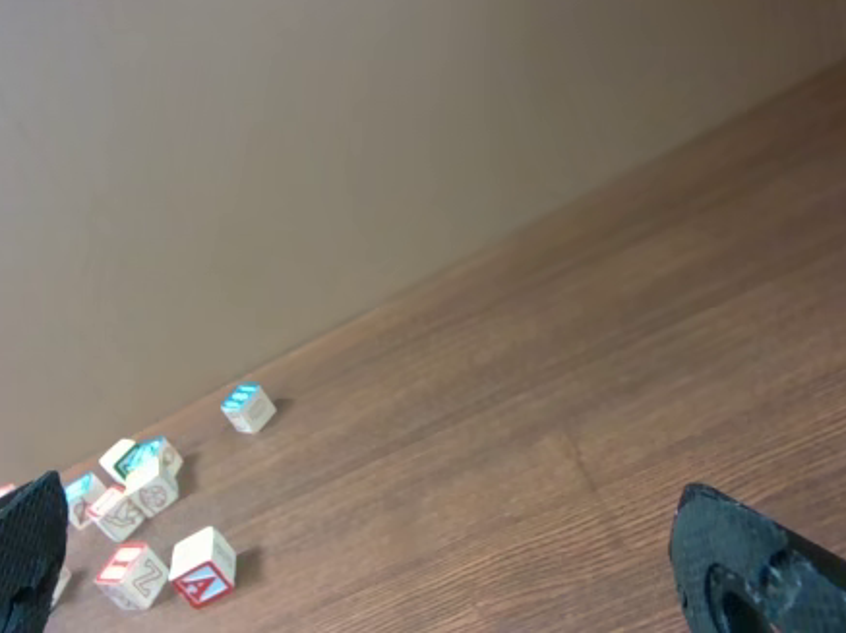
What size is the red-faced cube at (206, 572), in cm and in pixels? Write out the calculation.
True size ≈ 4.1 cm
Opposite edges: (186, 538), (220, 596)
Size in the image = √((220 − 186)² + (596 − 538)²) = 67 px
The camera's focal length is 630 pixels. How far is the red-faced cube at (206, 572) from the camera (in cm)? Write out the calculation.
Distance from the camera = focal length × true size / size in the image = 630 × 4.1 / 67 = 38.6 cm
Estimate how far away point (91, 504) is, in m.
0.509
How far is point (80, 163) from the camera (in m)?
0.569
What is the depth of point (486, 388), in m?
0.435
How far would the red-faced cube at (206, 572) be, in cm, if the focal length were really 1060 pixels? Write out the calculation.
Distance from the camera = focal length × true size / size in the image = 1060 × 4.1 / 67 = 64.9 cm
